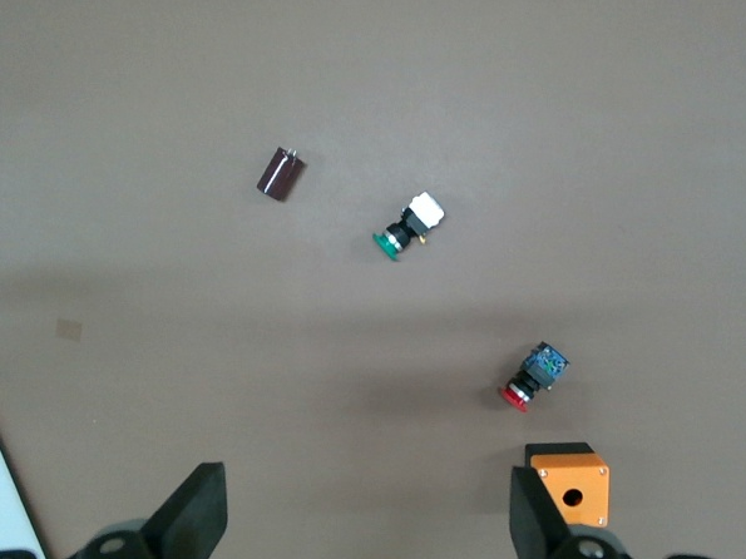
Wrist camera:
**Question:** Looking at the image, how far left or right of the fingertips is the orange box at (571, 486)?
**Answer:** Right by 195 millimetres.

**Question:** tcp to the red-capped switch at (533, 375) along the approach axis, how far
**Answer:** Approx. 372 millimetres.

**Question:** Based on the hand-eye camera, up or down to aim at the dark cylinder?
**Answer:** Up.

**Question:** Could you work out the full three-part move from my fingertips to the green-capped switch at (408, 227)?
**Answer:** Right by 18 millimetres, up by 96 millimetres, forward by 377 millimetres.

